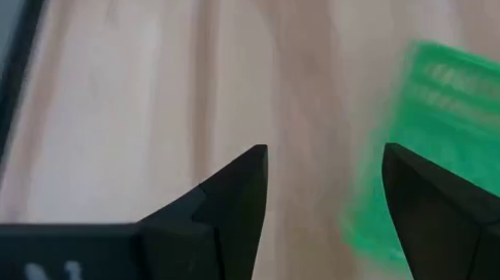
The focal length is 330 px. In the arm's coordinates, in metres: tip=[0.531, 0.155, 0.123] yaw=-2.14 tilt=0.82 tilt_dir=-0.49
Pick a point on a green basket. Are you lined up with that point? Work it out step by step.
Green basket: pixel (487, 162)
Going straight down, the gripper lands at: (324, 211)
Gap right in the picture ≈ 0.112 m
Gap up in the picture ≈ 0.031 m
Picture right, in the arm's axes = (cos(yaw), sin(yaw)) = (cos(-2.14), sin(-2.14)) = (-0.539, -0.842)
Picture up, in the arm's axes = (-sin(yaw), cos(yaw)) = (0.842, -0.539)
Move = gap right × picture right + gap up × picture up = 0.112 × (-0.539, -0.842) + 0.031 × (0.842, -0.539) = (-0.034, -0.111) m
New position = tip + move = (0.531, 0.155) + (-0.034, -0.111) = (0.497, 0.044) m
Distance to move = √((-0.034)² + (-0.111)²) = 0.116 m
Lined up (within 0.02 m)? 0.116 ≥ 0.02, so no
